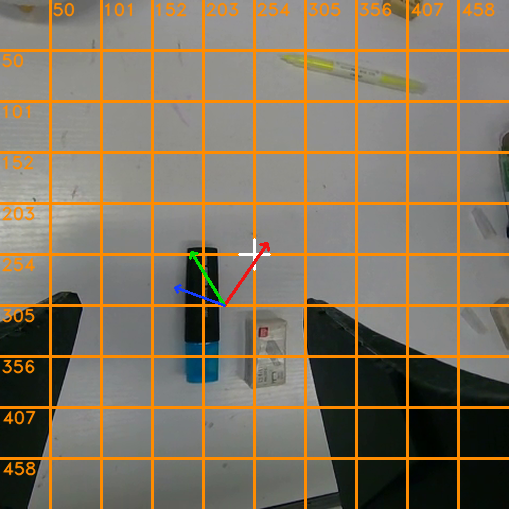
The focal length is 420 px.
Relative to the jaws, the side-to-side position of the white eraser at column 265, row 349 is 5.4 cm right.
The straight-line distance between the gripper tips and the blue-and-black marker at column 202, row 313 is 17.1 cm.
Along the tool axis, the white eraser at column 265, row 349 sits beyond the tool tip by 7.5 cm.
